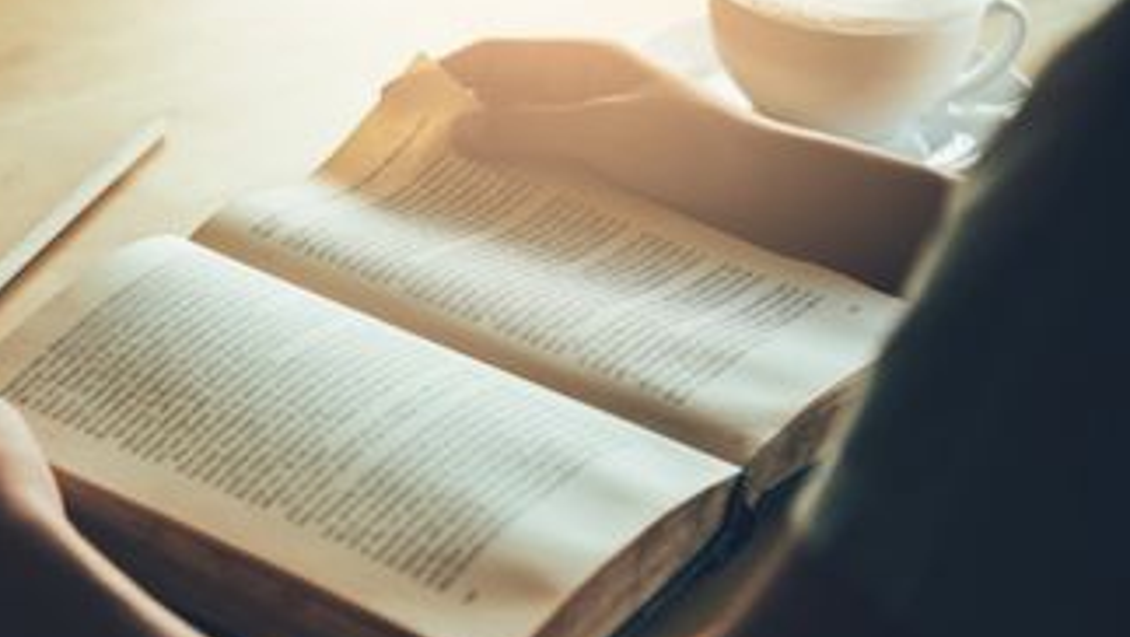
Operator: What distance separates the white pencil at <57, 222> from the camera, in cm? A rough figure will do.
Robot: 123
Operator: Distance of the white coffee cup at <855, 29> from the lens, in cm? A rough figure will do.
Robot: 125
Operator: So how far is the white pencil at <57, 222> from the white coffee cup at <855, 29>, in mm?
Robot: 288
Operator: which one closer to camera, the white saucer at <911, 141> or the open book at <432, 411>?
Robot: open book
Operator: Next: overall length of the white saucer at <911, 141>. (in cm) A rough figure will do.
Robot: 14
